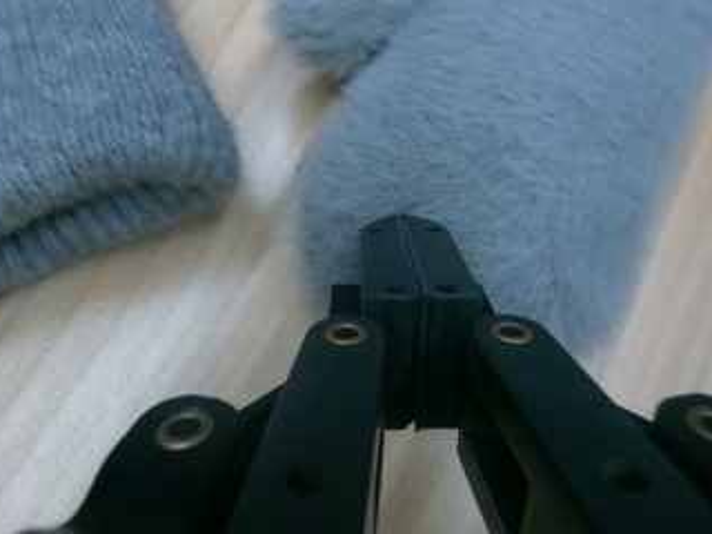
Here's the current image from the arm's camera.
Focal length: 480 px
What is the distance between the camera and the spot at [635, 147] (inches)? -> ~4.7 inches
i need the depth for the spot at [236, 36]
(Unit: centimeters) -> ~14.4 centimeters
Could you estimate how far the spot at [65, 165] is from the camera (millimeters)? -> ~89 millimeters
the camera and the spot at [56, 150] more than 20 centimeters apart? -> no
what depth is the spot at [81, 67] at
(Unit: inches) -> ~3.9 inches
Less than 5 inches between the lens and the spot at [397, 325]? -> yes
